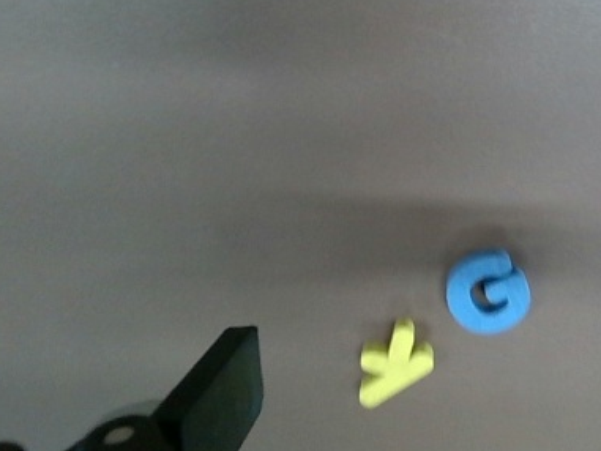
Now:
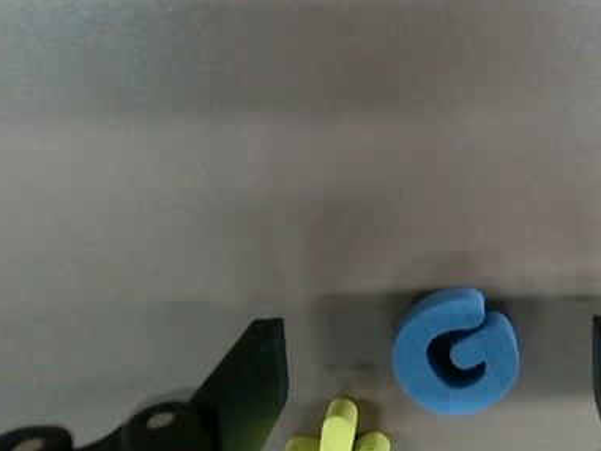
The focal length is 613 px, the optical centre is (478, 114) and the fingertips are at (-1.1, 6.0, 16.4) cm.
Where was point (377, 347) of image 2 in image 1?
[429, 282]
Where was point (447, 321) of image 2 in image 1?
[485, 270]
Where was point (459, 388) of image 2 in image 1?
[490, 316]
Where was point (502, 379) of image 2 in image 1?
[518, 311]
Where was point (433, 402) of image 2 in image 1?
[471, 324]
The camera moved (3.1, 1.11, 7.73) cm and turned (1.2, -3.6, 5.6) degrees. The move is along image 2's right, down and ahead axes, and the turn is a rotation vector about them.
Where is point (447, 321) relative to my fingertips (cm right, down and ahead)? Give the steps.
In image 1: (485, 270)
Lens distortion: small
Without the rotation = (485, 270) rotated by (-1.2, 3.6, -5.6) degrees = (540, 281)
Shift in x = 540 - 447 = 93 px
Pixels from centre = 540 - 478 = 62 px
Depth = (focal length × move right - pixels from centre × move ahead) / shift = (613 × 3.1 - 62 × 7.73) / 93 = (1900.3 - 479.26) / 93 = 1421.04 / 93 = 15.3 cm
Right of the camera = (x - centre x) × depth / focal length = (447 - 478) × 15.3 / 613 = -0.8 cm
Down from the camera = (y - centre y) × depth / focal length = (321 - 114) × 15.3 / 613 = 5.2 cm
From the fingertips = (right, down, depth) - fingertips = (-0.8, 5.2, 15.3) - (-1.1, 6.0, 16.4) = (0.3, -0.8, -1.1) cm
Between the fingers? yes
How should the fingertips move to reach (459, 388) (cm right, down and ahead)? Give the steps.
In image 1: (490, 316)
Lens distortion: small
Without the rotation = (490, 316) rotated by (-1.2, 3.6, -5.6) degrees = (549, 327)
Shift in x = 549 - 459 = 90 px
Pixels from centre = 549 - 478 = 71 px
Depth = (focal length × move right - pixels from centre × move ahead) / shift = (613 × 3.1 - 71 × 7.73) / 90 = (1900.3 - 548.83) / 90 = 1351.47 / 90 = 15.0 cm
Right of the camera = (x - centre x) × depth / focal length = (459 - 478) × 15.0 / 613 = -0.5 cm
Down from the camera = (y - centre y) × depth / focal length = (388 - 114) × 15.0 / 613 = 6.7 cm
From the fingertips = (right, down, depth) - fingertips = (-0.5, 6.7, 15.0) - (-1.1, 6.0, 16.4) = (0.6, 0.7, -1.4) cm
Between the fingers? yes
